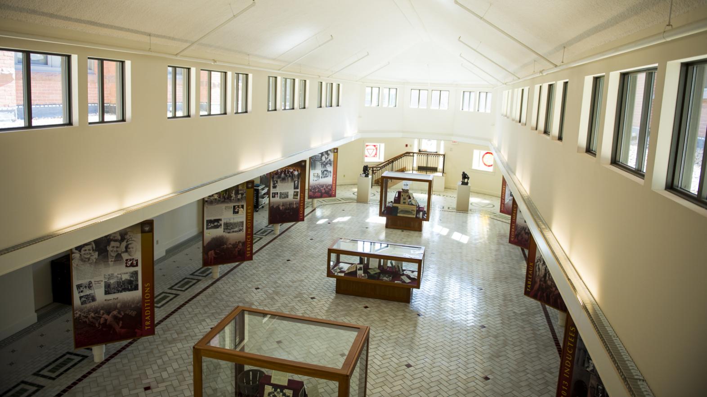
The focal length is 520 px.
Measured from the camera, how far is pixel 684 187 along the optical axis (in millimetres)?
4262

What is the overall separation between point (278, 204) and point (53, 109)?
11.6m

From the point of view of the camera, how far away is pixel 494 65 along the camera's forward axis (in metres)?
19.1

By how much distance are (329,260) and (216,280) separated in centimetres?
339

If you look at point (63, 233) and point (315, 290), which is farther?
point (315, 290)

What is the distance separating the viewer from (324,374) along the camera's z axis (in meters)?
6.97

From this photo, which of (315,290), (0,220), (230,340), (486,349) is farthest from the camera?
(315,290)

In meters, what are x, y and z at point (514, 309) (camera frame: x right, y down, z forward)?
(4.29, 2.97, 13.79)

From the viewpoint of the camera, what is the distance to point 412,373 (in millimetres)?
10453

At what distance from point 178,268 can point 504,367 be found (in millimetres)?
9817

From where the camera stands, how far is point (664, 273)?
3.93 metres

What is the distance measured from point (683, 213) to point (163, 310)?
11.7 m

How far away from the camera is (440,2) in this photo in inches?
487

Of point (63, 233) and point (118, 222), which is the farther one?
point (118, 222)

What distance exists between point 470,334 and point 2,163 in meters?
9.93

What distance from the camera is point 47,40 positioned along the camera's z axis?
7.20 m

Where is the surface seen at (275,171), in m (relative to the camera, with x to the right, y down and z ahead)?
(-2.81, -0.96, 18.48)

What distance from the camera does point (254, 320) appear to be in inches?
334

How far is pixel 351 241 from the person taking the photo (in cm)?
1540

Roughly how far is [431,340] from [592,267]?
6162 millimetres

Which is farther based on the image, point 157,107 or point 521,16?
point 157,107

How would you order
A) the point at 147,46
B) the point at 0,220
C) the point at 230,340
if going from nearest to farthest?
the point at 0,220 < the point at 230,340 < the point at 147,46

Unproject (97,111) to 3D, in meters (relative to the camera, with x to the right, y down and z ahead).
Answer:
(-4.35, -1.47, 8.80)
